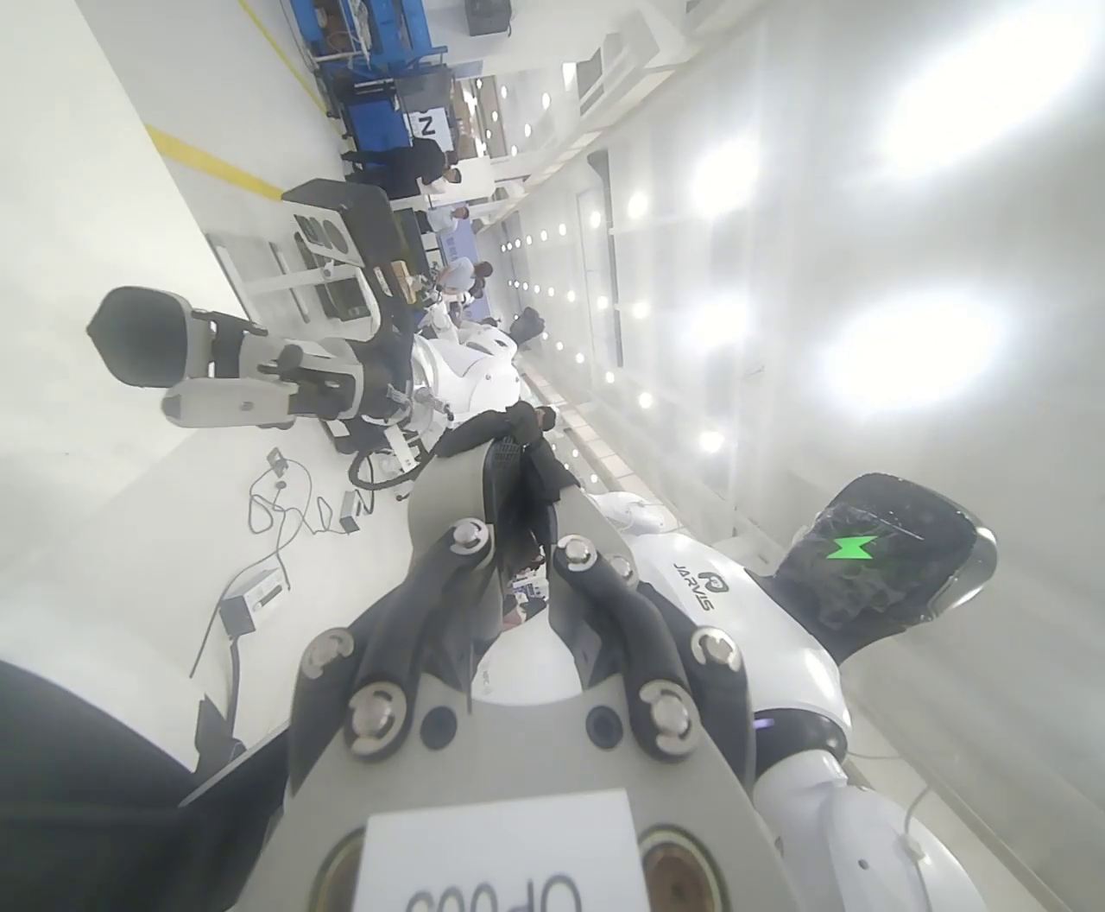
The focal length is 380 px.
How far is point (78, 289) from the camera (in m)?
0.364
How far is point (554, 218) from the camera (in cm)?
706.9
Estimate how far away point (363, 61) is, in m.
4.347
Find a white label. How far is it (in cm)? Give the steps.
Position in the image: (562, 853)
Opposite edges: (363, 851), (637, 851)
Size in the image = 637 - 363 = 274 px
Physical size ≈ 3.2 cm
Depth = focal length × physical size / size in the image = 380 × 3.2 / 274 = 4.4 cm
